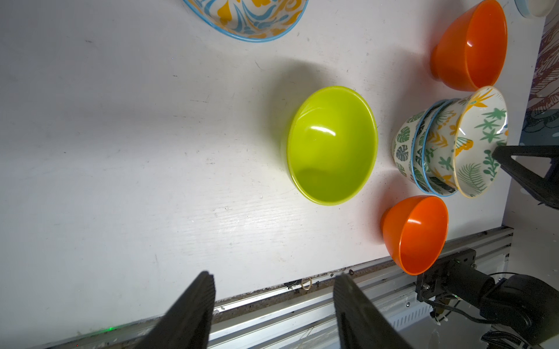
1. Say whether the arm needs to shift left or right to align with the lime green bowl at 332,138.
It's right for the lime green bowl at 332,138.
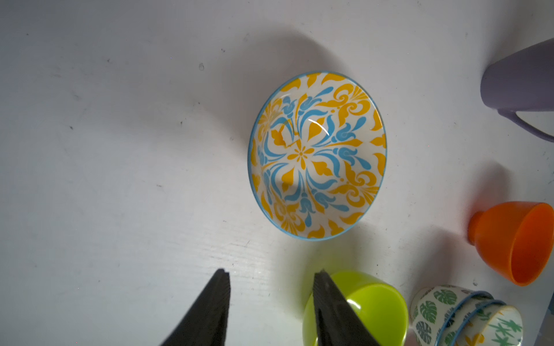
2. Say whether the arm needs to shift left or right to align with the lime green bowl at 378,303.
It's right for the lime green bowl at 378,303.
